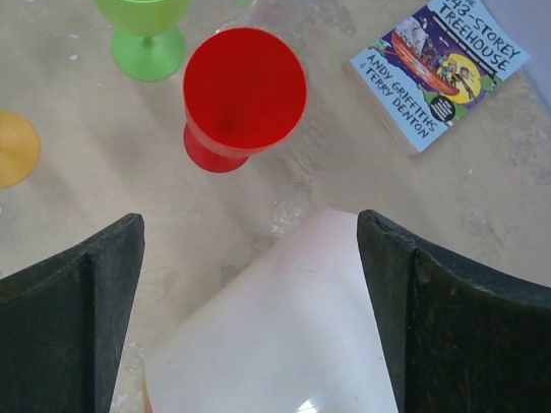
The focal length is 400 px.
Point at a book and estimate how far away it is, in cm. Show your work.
Location: (428, 72)
Opposite edges: (400, 23), (472, 109)
Apparent size = √((472 - 400)² + (109 - 23)²) = 112 px
Actual size ≈ 13.0 cm
Depth = focal length · actual size / apparent size = 400 · 13.0 / 112 = 46.4 cm
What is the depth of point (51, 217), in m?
0.38
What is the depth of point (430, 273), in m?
0.09
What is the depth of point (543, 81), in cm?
51.7
